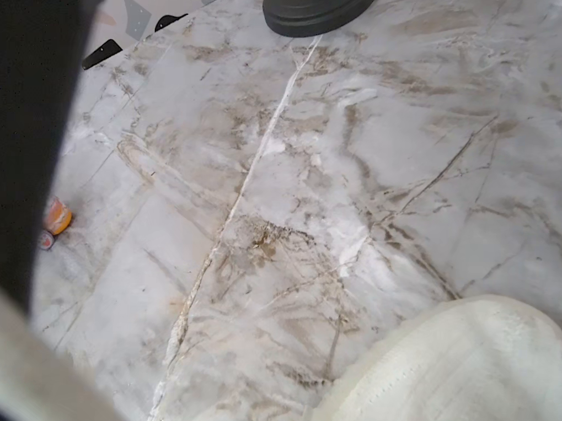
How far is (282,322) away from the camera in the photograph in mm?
207

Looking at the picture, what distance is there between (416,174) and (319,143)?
2.92 inches

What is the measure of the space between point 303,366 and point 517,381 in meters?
0.10

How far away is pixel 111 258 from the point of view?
0.896ft

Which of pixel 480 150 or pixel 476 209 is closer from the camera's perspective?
pixel 476 209

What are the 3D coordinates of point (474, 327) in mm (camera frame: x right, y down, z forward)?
(79, 45, 147)

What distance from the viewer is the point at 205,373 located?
0.20 m

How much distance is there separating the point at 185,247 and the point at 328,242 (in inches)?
4.00

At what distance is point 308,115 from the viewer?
0.983ft

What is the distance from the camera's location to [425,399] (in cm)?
13.5

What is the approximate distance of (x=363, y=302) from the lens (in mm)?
200

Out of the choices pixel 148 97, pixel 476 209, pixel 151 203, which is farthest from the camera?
pixel 148 97

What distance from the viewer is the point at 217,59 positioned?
1.263 ft

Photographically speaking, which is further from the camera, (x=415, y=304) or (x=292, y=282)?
(x=292, y=282)

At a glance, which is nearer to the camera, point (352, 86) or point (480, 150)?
point (480, 150)

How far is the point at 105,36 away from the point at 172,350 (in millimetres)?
429

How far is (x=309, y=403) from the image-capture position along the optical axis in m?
0.18

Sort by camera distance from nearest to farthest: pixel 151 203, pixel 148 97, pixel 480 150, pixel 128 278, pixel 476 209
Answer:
pixel 476 209, pixel 480 150, pixel 128 278, pixel 151 203, pixel 148 97

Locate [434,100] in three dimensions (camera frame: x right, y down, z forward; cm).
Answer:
(10.8, -7.0, 27.1)

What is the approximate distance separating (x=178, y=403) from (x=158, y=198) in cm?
15.2

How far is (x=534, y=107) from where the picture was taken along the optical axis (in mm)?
243

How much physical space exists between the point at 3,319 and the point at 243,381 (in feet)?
0.59

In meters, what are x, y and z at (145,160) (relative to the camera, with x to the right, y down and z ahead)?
(-0.118, -0.039, 0.328)
